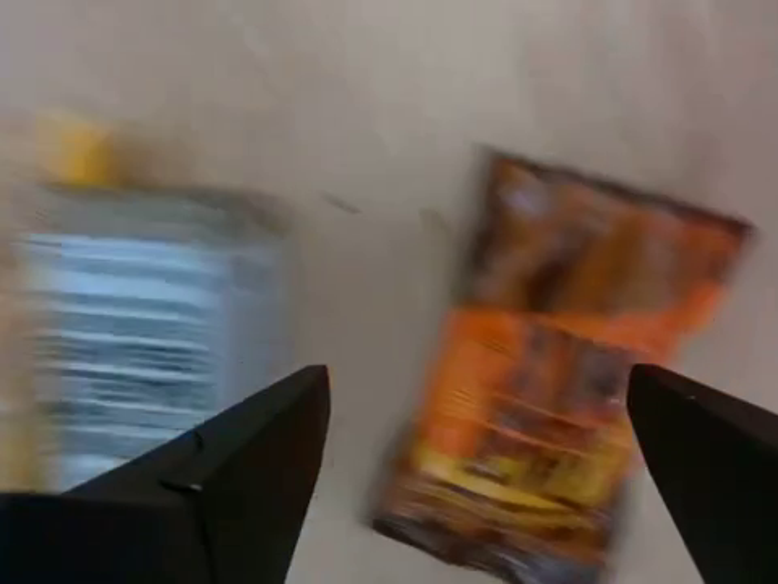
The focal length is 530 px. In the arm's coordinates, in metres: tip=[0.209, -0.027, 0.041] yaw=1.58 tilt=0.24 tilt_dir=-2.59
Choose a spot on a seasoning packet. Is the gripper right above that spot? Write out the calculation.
Seasoning packet: at (603, 261)
Where the gripper would land: (482, 337)
Gap right in the picture ≈ 0.032 m
Gap up in the picture ≈ 0.023 m
Picture right, in the arm's axes = (cos(yaw), sin(yaw)) = (cos(1.58), sin(1.58)) = (-0.009, 1.000)
Picture up, in the arm's axes = (-sin(yaw), cos(yaw)) = (-1.000, -0.009)
Move = gap right × picture right + gap up × picture up = 0.032 × (-0.009, 1.000) + 0.023 × (-1.000, -0.009) = (-0.023, 0.032) m
Target = tip + move = (0.209, -0.027) + (-0.023, 0.032) = (0.186, 0.005) m
Length of the move = √((-0.023)² + 0.032²) = 0.039 m
Lined up (within 0.02 m)? 0.039 ≥ 0.02, so no
